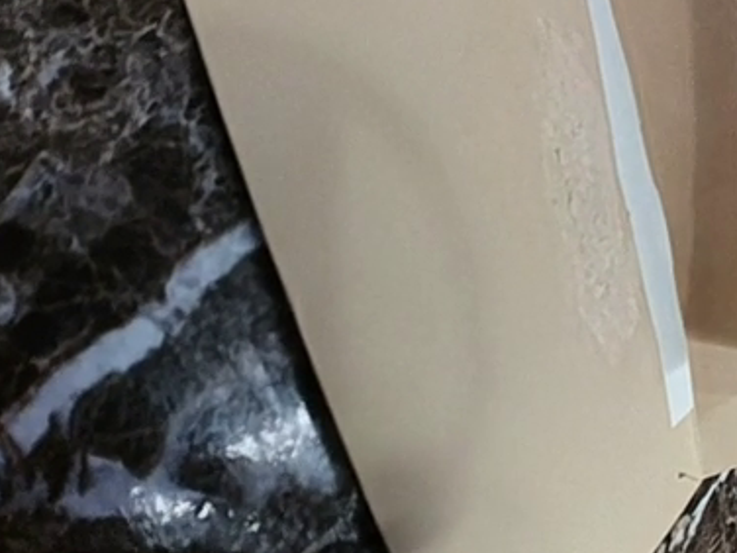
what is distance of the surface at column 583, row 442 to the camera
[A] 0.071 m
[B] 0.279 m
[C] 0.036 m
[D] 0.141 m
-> D
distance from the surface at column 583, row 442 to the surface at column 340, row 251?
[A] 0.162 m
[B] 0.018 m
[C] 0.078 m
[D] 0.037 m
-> C
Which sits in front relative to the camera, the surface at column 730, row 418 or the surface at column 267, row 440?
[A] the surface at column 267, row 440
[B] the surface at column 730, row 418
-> A
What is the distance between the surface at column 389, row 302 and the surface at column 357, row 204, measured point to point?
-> 0.016 m.
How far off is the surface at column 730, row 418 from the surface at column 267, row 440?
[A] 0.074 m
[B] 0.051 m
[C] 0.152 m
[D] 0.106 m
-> C
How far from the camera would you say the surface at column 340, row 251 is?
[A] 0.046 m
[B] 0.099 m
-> B
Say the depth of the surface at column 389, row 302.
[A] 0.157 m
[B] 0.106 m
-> B
